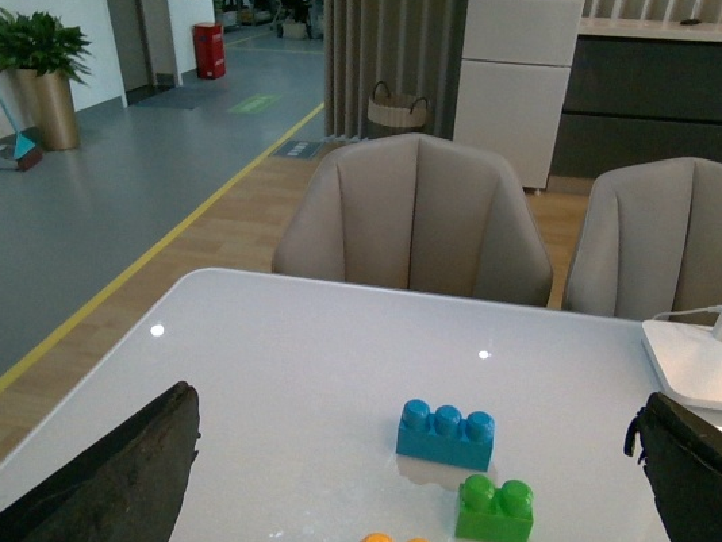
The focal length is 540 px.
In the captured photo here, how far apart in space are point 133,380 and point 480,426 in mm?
418

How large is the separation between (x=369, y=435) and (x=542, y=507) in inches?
7.30

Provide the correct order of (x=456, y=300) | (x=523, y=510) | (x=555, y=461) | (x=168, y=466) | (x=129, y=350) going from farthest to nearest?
1. (x=456, y=300)
2. (x=129, y=350)
3. (x=555, y=461)
4. (x=523, y=510)
5. (x=168, y=466)

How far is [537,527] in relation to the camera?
1.563 feet

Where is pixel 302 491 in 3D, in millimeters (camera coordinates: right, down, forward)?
(-56, 212, 510)

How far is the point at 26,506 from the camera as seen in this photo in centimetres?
6.6

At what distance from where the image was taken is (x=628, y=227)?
867 millimetres

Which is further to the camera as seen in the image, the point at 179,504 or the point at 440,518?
the point at 440,518

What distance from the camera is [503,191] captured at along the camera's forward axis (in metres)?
0.86

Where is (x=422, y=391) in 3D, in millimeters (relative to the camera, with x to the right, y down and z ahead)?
(74, 145, 644)

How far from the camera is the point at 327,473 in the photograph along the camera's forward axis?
0.53 m

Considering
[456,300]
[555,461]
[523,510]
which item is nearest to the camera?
[523,510]

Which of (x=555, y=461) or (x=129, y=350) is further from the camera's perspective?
(x=129, y=350)

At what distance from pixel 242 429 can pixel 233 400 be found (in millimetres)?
51

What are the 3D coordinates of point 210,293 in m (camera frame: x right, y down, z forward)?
(-0.234, 0.036, 0.841)

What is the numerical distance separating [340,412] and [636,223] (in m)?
0.59

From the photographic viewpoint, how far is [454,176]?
884mm

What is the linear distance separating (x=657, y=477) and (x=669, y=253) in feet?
2.98

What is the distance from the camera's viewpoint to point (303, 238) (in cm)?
91.4

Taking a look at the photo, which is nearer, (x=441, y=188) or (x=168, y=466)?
(x=168, y=466)

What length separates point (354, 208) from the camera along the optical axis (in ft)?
3.00

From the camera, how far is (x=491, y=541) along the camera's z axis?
460 millimetres

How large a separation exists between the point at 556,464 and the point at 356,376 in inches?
9.88
